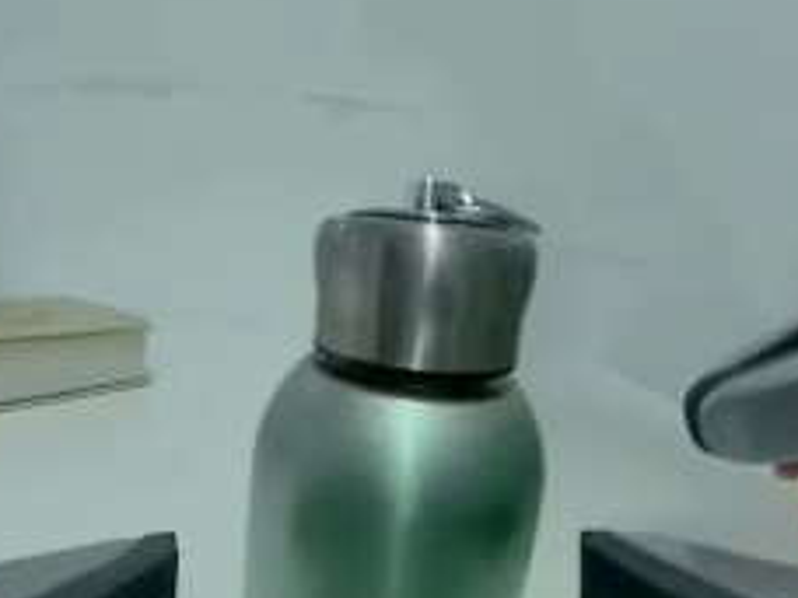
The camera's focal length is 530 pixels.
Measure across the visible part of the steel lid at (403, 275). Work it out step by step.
Real span ≈ 4.8 cm
Opposite edges: (312, 261), (529, 295)
Span in the image = sqrt((529 - 312)^2 + (295 - 261)^2) = 220 px
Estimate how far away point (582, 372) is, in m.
0.63
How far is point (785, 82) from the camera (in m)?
0.68
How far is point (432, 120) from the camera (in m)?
0.65
